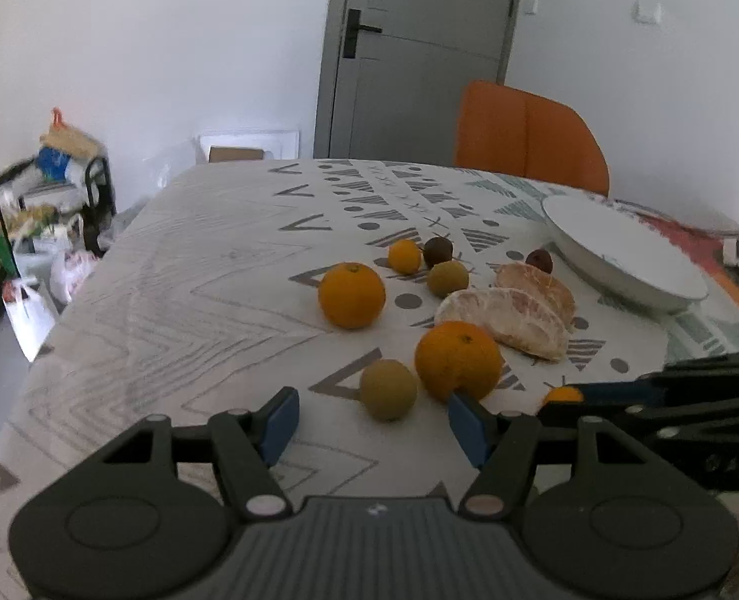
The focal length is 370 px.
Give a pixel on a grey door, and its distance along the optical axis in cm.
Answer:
(415, 64), 144.9 cm

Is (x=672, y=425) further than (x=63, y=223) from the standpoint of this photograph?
No

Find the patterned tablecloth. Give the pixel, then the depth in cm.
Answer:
[205, 274], 23.6 cm

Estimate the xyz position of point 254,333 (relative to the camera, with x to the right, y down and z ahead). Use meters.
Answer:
(-0.064, 0.018, 0.199)

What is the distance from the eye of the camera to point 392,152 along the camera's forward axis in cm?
168.0

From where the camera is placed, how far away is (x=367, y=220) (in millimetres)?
325

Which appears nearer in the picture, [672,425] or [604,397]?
[672,425]

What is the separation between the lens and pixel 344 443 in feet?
0.498

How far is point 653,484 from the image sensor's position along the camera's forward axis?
52mm

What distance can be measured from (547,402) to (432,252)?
0.493ft

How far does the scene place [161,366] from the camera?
0.558 ft

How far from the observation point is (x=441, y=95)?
1.558 m

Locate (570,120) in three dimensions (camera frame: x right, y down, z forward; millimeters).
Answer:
(527, -478, 795)

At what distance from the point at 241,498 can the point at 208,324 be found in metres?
0.157

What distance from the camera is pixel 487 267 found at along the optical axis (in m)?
0.297

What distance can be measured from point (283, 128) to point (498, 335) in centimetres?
159.4

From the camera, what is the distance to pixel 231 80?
1.333 meters

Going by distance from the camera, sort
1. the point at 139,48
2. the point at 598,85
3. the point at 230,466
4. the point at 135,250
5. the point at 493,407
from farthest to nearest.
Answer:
1. the point at 139,48
2. the point at 598,85
3. the point at 135,250
4. the point at 493,407
5. the point at 230,466

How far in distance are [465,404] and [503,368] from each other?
0.091 m

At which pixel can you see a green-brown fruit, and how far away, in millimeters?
[389, 389], 158 millimeters

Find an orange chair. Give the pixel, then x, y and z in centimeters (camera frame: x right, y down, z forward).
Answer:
(528,134), at (39.3, -41.6, 80.4)

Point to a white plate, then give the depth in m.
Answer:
(626, 254), 0.358 m
